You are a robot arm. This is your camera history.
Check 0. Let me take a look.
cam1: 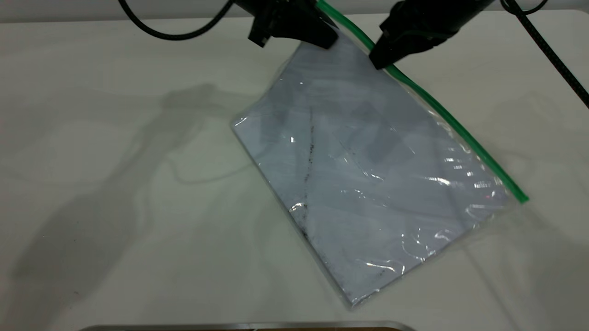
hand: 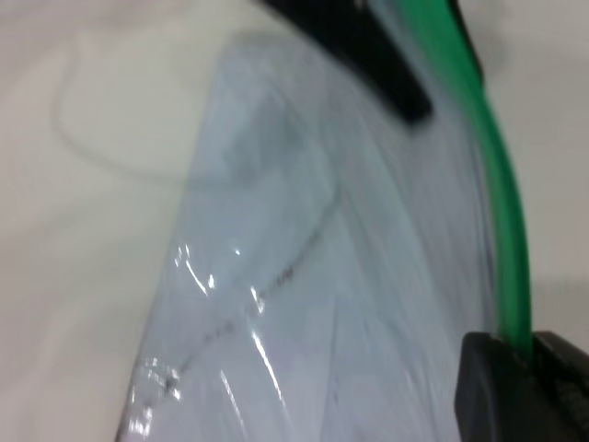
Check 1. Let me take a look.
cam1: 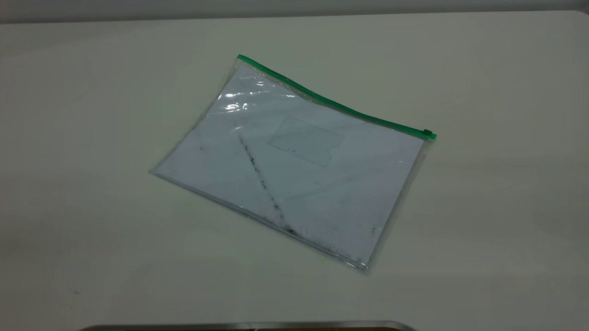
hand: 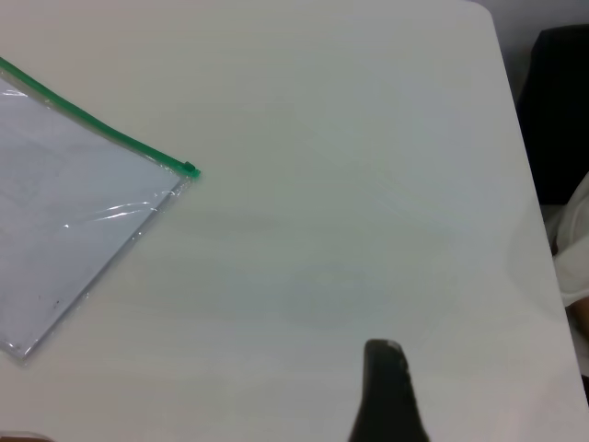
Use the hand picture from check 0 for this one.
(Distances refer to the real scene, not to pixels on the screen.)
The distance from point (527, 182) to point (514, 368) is 16.7 cm.
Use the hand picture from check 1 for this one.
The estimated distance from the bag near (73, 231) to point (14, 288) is 7.0 cm.
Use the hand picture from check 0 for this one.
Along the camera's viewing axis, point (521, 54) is 26.4 cm out.
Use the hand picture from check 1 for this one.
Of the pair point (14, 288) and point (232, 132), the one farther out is point (232, 132).
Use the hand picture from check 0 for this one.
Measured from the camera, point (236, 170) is 29.0 cm away.
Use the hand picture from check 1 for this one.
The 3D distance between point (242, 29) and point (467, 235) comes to 36.3 cm.
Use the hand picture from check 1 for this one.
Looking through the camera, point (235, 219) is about 54.1 cm away.
